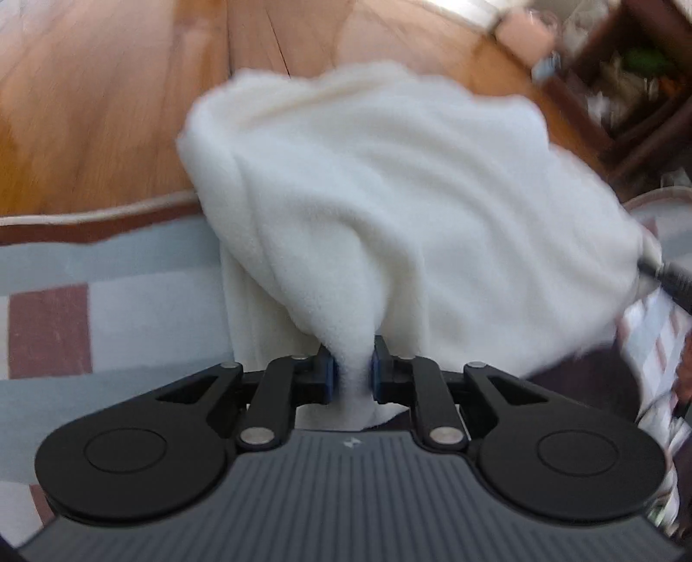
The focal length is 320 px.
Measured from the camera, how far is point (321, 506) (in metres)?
0.045

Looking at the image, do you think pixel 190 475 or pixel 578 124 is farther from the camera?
pixel 578 124

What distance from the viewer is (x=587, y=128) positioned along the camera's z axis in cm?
74.4

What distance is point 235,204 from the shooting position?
147mm

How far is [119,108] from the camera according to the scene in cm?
23.2

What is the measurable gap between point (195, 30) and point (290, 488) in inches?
21.28

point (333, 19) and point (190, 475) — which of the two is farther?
point (333, 19)

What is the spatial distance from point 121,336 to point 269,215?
0.127 meters

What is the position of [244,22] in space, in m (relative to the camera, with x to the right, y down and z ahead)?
(-0.174, -0.411, 0.389)

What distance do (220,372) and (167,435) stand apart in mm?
35

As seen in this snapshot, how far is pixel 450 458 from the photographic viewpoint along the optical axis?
0.055m

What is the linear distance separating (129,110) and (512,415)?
37.0 cm

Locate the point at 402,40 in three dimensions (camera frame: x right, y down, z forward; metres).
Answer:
(0.119, -0.522, 0.583)

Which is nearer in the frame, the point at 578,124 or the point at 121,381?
the point at 121,381

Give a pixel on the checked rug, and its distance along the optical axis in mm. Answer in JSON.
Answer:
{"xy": [108, 303], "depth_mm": 166}

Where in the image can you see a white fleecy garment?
(389, 199)

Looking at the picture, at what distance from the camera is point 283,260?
136 mm

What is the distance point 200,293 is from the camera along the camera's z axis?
0.638 ft

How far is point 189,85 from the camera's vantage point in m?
0.279
